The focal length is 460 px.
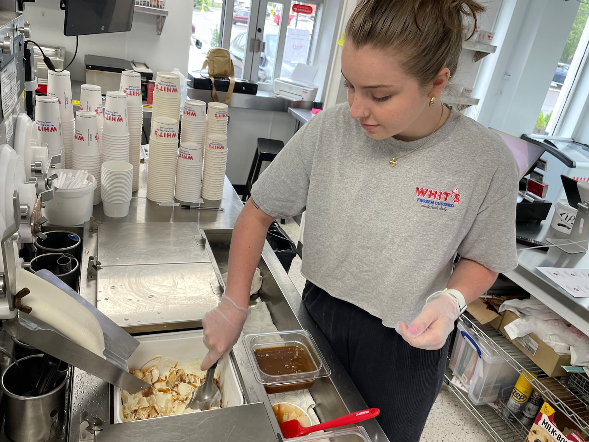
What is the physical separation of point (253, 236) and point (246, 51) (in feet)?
13.4

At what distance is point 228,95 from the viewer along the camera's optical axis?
4.47 m

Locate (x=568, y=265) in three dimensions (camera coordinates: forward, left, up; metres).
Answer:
(2.24, -1.35, -0.22)

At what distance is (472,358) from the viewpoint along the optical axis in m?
2.52

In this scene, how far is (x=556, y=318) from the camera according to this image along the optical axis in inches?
85.7

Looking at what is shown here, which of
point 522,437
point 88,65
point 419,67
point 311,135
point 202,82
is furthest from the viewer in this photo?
point 202,82

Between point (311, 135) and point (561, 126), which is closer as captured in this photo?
point (311, 135)

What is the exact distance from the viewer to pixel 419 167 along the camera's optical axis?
46.4 inches

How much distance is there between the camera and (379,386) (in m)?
1.33

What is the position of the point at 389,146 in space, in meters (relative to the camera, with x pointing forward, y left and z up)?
(1.20, -0.25, 0.20)

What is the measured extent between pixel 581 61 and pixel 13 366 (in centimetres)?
569

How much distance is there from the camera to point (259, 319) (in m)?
1.58

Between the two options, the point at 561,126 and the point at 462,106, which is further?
the point at 561,126

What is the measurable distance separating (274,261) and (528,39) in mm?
3941

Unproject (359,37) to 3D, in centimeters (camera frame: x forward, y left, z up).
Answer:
(101, -14, 41)

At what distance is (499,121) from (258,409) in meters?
4.60

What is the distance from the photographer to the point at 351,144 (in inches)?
47.9

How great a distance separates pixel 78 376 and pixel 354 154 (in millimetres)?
867

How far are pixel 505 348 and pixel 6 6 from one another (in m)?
2.54

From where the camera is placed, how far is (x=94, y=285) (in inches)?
54.2

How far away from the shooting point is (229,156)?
4979mm

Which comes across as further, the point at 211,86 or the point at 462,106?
the point at 211,86

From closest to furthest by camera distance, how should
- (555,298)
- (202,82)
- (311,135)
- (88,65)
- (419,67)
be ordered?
1. (419,67)
2. (311,135)
3. (555,298)
4. (88,65)
5. (202,82)
